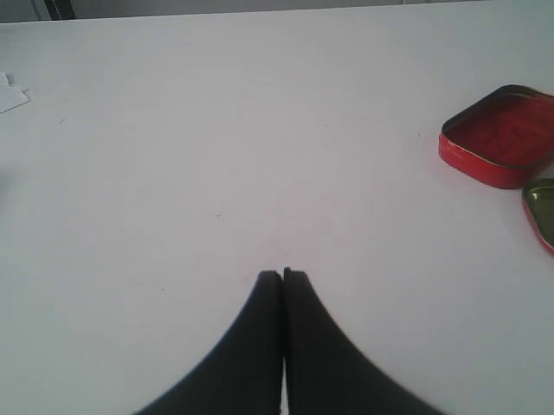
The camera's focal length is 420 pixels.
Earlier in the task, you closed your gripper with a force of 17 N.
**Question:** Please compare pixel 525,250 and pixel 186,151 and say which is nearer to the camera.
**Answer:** Pixel 525,250.

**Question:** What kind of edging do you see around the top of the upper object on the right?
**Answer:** A dark rim

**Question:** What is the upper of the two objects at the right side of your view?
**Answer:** An open red container

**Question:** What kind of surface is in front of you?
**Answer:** It is a plain, smooth white surface, like a tabletop.

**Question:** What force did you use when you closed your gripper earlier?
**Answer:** I closed my gripper with a force of 17 N.

